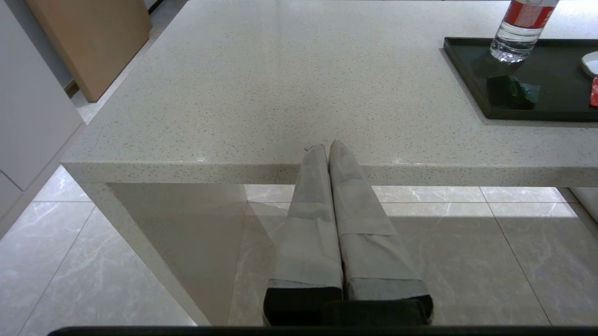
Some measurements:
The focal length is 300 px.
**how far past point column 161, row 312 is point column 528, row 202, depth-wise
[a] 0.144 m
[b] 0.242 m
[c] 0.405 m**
[b] 0.242 m

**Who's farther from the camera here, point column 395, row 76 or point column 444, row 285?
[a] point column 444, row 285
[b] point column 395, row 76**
[a] point column 444, row 285

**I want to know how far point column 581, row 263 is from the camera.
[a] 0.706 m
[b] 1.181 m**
[b] 1.181 m

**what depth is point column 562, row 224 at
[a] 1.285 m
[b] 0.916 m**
[a] 1.285 m

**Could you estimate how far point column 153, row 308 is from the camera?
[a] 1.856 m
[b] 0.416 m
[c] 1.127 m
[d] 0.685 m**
[c] 1.127 m

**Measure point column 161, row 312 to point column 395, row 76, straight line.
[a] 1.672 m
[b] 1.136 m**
[b] 1.136 m

